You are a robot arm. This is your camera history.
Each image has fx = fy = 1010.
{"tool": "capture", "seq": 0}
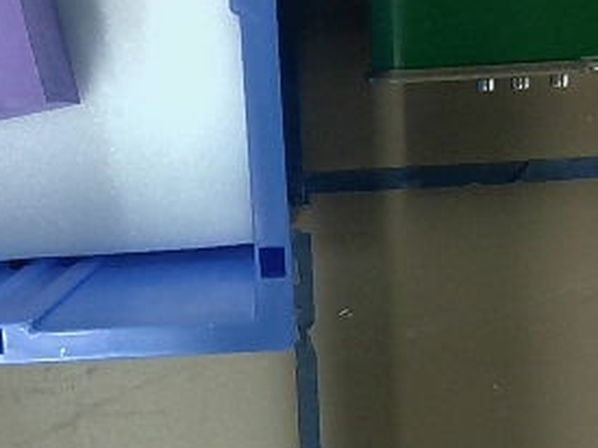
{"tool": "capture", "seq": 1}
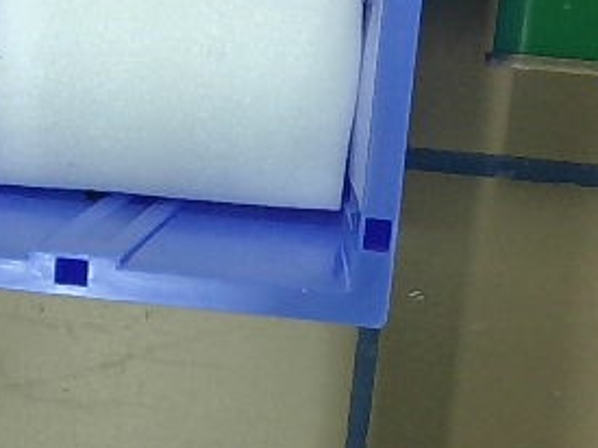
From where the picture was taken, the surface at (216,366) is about 18.6 in away.
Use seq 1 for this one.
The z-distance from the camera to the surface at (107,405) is 18.8 in.
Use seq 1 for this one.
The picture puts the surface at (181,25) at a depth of 16.2 in.
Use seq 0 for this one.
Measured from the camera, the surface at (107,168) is 16.9 in away.
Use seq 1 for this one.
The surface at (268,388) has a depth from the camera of 18.6 in.
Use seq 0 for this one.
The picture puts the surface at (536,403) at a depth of 18.9 in.
